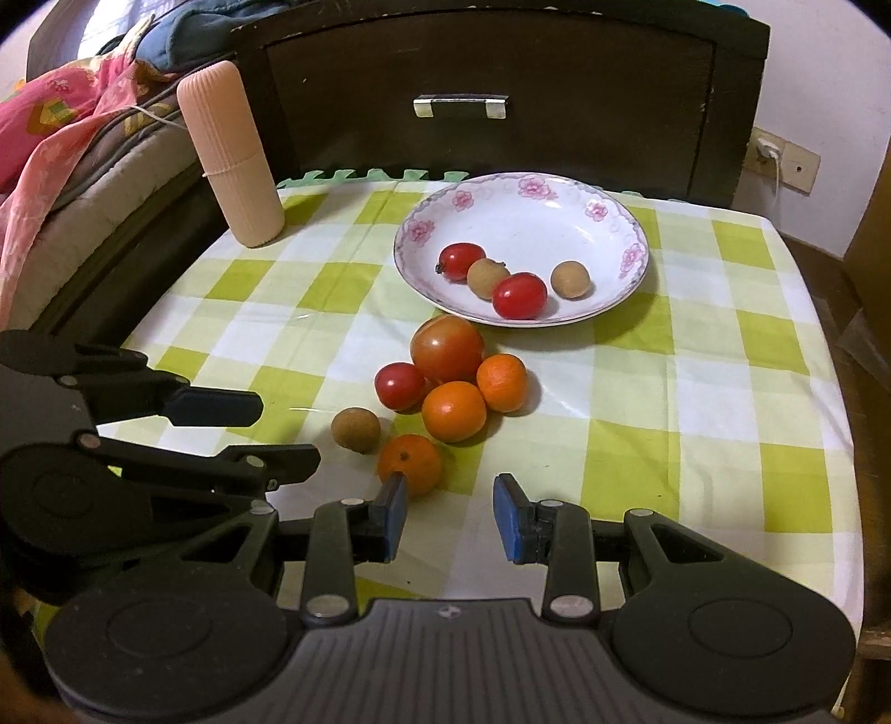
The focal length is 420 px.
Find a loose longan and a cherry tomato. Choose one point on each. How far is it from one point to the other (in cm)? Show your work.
Loose longan: at (356, 431), depth: about 22.5 cm
Cherry tomato: at (399, 385), depth: about 23.7 cm
Difference across the image: about 3.4 cm
Depth difference = 23.7 - 22.5 = 1.2 cm
Straight-line distance = sqrt(difference across the image^2 + depth difference^2) = sqrt(3.4^2 + 1.2^2) = 3.6 cm
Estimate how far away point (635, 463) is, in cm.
21.1
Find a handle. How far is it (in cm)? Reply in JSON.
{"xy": [460, 104], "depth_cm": 32.4}
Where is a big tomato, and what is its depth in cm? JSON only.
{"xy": [447, 348], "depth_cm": 22.8}
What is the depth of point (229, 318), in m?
0.314
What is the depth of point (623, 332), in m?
0.262
